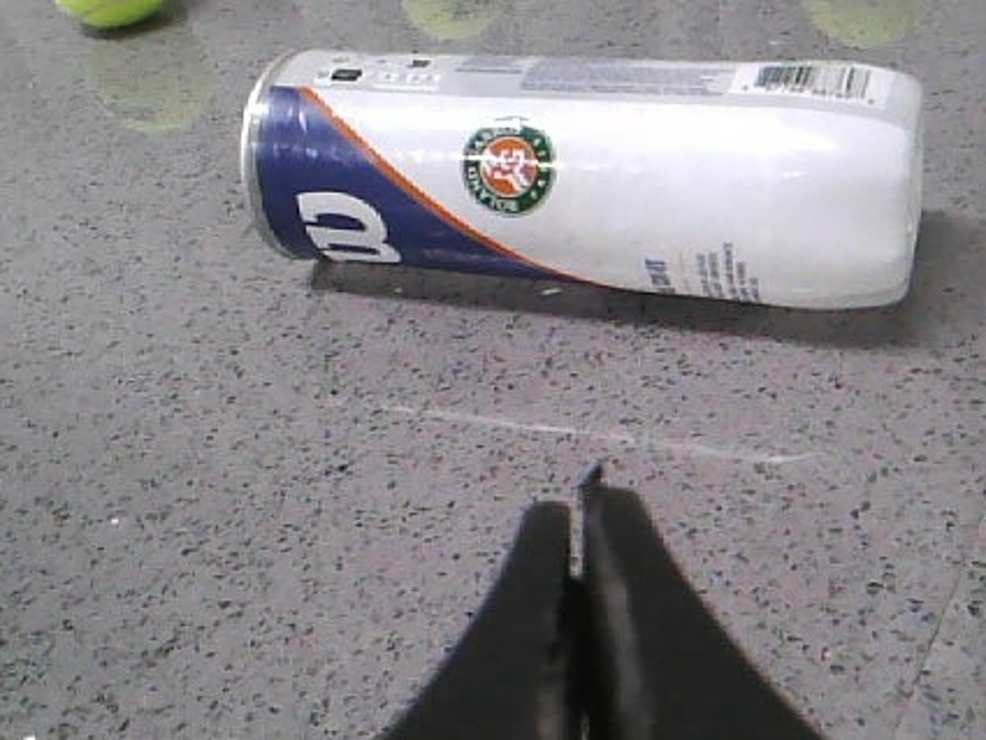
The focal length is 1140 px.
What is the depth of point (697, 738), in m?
0.072
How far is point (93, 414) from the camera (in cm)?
36.2
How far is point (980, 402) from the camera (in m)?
0.322
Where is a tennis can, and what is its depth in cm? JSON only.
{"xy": [597, 182], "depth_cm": 34.0}
